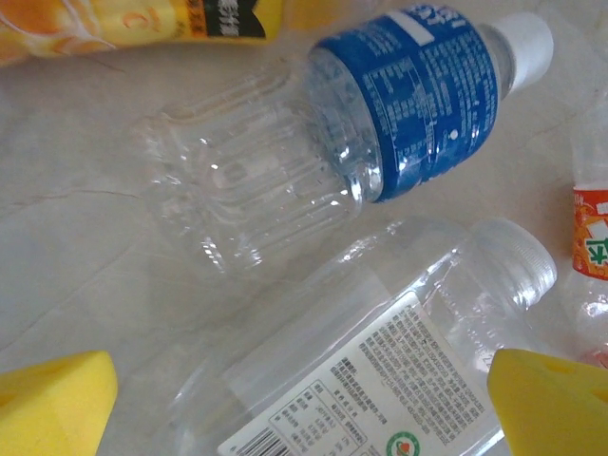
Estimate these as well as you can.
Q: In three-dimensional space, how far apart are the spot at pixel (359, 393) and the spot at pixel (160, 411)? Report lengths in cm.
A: Roughly 9.7 cm
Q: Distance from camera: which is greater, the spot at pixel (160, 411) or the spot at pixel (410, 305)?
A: The spot at pixel (160, 411)
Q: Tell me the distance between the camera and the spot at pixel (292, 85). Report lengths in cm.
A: Roughly 11.6 cm
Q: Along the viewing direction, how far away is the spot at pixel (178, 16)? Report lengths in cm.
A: Roughly 12.2 cm
